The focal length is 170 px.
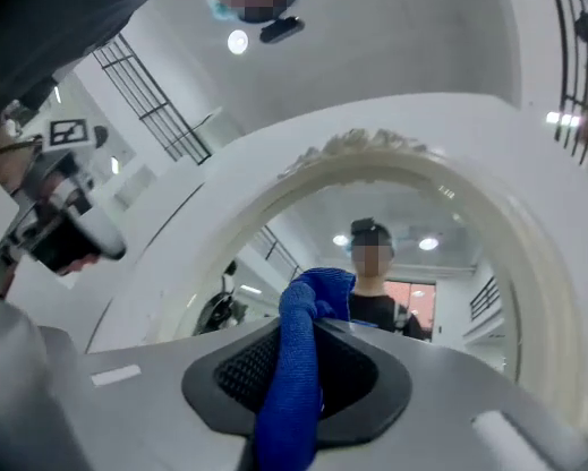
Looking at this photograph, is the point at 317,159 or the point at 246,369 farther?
the point at 317,159

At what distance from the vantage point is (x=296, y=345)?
0.081m

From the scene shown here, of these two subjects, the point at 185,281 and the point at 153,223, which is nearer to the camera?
the point at 185,281

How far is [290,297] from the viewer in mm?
102

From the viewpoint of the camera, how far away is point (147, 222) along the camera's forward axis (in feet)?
2.994

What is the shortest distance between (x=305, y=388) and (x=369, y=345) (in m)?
0.037

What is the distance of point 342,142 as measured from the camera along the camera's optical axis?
1.066 feet

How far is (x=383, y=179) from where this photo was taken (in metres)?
0.299

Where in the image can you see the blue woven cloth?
[291, 392]

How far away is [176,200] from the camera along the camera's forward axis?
1041 mm

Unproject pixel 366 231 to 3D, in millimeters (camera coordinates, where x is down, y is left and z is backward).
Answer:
(-15, -289, -648)

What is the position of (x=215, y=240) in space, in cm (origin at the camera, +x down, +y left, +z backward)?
(1.1, 16.9, -35.2)

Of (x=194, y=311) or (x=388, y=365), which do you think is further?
(x=194, y=311)

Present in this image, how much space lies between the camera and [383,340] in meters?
0.068

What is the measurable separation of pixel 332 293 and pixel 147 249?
3.911 feet

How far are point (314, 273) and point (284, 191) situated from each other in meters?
0.297

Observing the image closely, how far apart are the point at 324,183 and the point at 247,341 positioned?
359mm

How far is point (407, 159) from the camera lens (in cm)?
23.5
